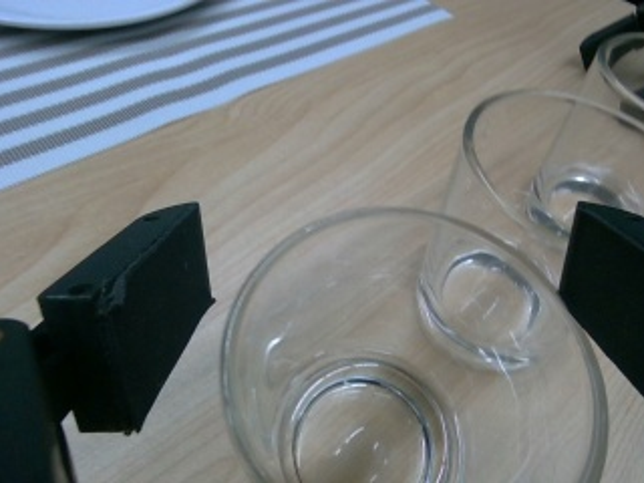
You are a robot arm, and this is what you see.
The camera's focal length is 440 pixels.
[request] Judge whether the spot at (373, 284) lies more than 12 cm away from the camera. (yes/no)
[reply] yes
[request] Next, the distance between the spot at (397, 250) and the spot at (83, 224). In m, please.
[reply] 0.141 m
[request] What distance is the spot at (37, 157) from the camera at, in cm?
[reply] 22.4 cm
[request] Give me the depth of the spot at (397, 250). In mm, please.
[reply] 204 mm
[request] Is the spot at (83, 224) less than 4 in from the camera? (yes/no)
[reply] no
